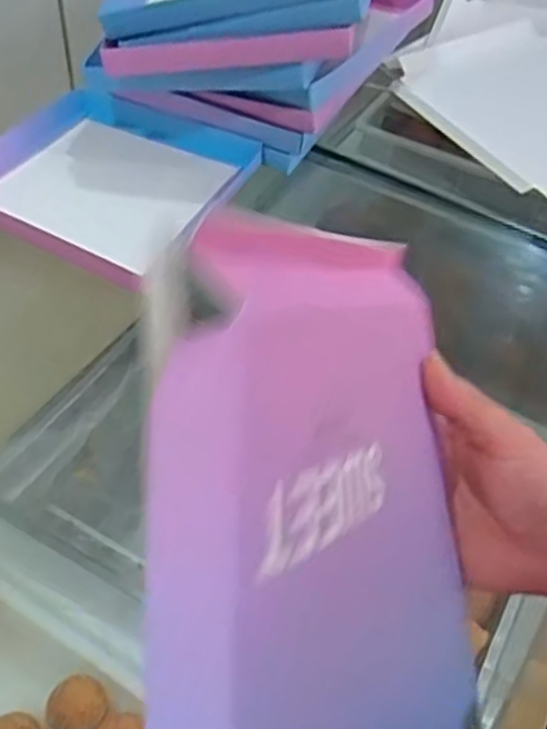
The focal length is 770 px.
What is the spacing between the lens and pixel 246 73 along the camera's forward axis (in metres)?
0.72

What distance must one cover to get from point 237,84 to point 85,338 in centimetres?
70.8

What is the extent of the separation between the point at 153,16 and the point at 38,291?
0.72m

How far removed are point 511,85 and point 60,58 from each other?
1560mm

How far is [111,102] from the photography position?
0.82 m

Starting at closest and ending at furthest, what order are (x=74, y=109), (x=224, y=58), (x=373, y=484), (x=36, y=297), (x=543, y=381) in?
(x=373, y=484)
(x=224, y=58)
(x=74, y=109)
(x=543, y=381)
(x=36, y=297)

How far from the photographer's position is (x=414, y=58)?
979mm

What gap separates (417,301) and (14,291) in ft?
3.53

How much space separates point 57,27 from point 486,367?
1671mm

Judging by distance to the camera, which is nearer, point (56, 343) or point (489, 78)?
point (489, 78)

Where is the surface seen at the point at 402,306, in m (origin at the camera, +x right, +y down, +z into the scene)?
(0.062, -0.027, 0.372)

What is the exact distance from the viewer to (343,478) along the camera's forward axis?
0.26 metres

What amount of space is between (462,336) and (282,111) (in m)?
0.44

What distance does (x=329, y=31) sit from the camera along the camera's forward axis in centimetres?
67.0

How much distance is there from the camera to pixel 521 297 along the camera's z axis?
3.276 feet

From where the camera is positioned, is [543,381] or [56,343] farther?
[56,343]

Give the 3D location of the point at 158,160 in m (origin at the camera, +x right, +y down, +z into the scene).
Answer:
(-0.119, -0.209, 0.800)

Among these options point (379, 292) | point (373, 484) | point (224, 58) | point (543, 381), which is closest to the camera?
point (373, 484)

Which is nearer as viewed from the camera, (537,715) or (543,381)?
(537,715)

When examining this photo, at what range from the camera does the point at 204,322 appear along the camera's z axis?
0.670 feet

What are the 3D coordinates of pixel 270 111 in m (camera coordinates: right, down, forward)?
(-0.003, -0.245, 0.761)

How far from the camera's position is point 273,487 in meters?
0.22

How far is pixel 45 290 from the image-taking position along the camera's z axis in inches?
52.04
